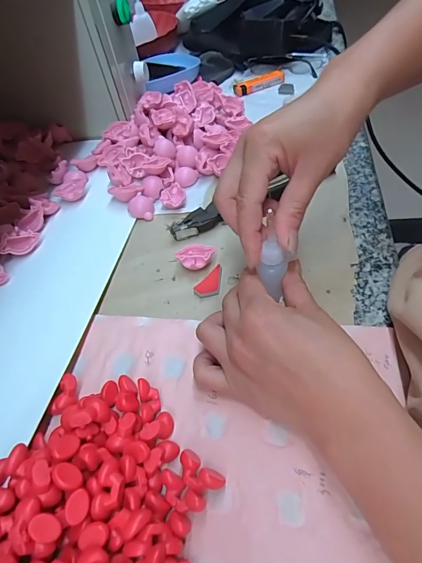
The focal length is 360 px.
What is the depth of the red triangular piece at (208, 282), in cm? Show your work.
Edge pixels: (194, 293), (221, 268)
Physical span ≈ 3.3 cm
Apparent span = √((221 - 194)² + (293 - 268)²) = 37 px
Depth = focal length × physical span / apparent span = 360 × 3.3 / 37 = 32.1 cm
